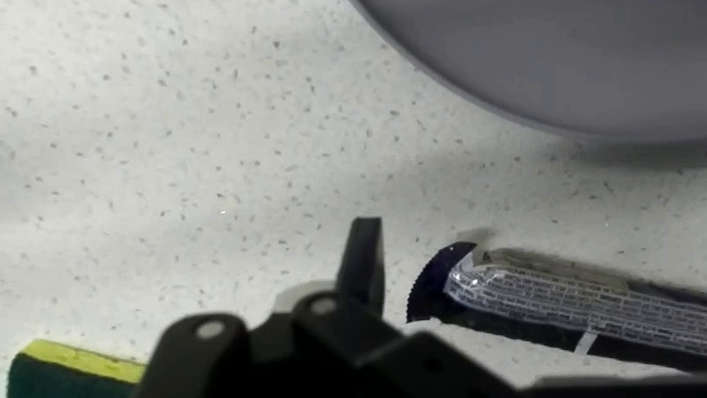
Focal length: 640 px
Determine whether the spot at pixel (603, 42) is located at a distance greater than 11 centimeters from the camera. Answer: Yep.
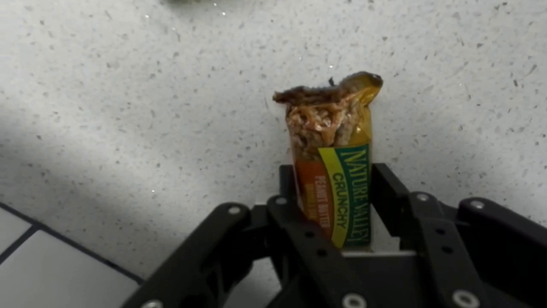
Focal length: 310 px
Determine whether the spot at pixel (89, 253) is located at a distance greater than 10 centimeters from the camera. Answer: Yep.
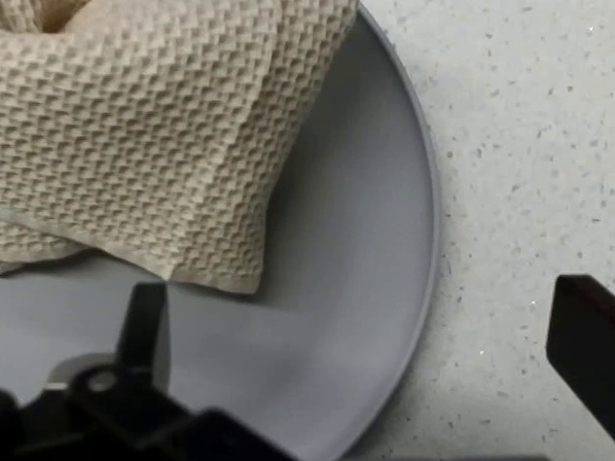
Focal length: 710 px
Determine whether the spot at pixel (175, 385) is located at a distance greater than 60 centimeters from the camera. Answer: Nope.
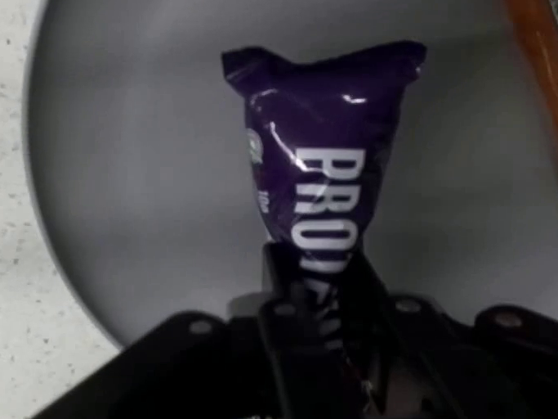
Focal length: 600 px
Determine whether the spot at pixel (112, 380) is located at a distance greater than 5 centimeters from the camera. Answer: Yep.
